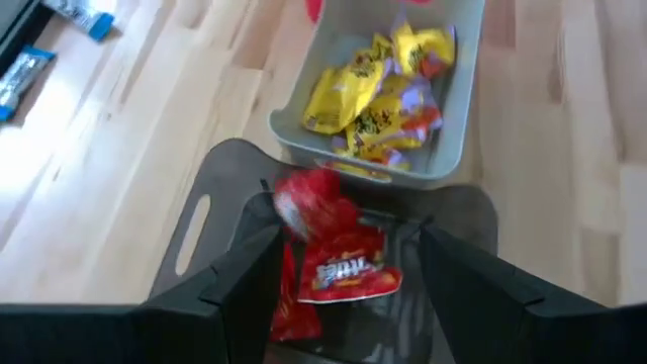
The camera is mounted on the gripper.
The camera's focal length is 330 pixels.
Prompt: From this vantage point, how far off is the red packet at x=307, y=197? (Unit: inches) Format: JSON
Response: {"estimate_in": 9.1}

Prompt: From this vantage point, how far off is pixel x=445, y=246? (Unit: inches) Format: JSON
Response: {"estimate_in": 3.4}

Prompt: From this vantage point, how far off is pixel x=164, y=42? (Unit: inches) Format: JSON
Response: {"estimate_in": 14.6}

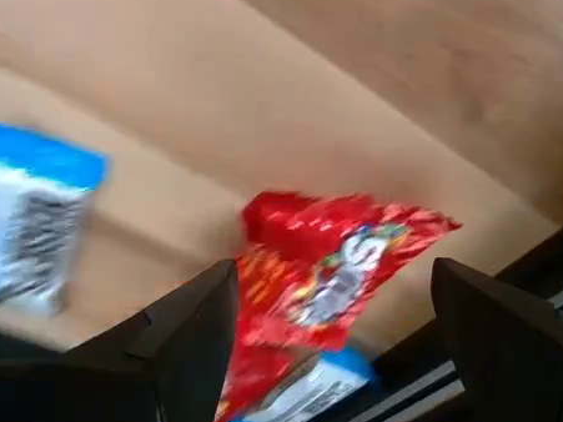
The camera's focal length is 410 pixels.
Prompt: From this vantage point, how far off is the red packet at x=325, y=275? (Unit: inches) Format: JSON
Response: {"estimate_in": 5.4}

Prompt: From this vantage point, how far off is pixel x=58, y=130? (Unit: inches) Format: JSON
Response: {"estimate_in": 4.8}

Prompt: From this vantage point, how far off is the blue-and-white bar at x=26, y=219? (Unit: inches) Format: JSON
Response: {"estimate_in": 5.3}

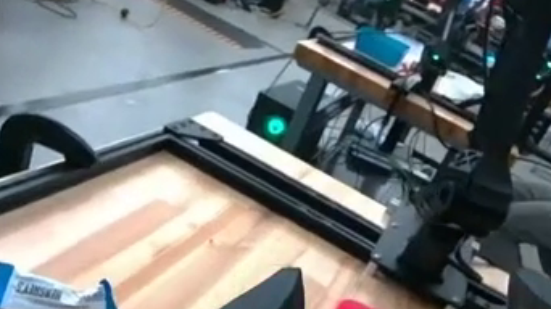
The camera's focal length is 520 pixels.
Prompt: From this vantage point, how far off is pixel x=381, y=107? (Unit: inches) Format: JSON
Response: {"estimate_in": 64.4}

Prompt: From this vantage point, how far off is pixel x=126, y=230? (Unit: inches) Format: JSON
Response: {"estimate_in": 21.2}

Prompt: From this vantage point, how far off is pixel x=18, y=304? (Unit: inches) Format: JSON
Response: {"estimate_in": 16.0}

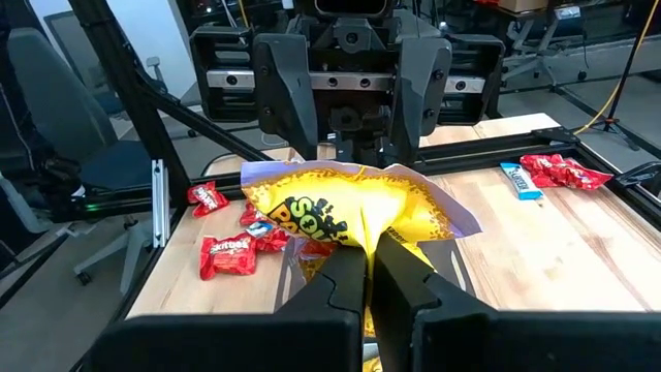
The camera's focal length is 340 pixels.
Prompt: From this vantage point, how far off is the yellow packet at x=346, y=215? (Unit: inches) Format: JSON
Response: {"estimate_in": 3.4}

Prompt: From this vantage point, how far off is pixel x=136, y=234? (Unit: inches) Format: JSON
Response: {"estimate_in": 67.0}

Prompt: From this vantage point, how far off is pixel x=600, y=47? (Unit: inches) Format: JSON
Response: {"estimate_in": 126.4}

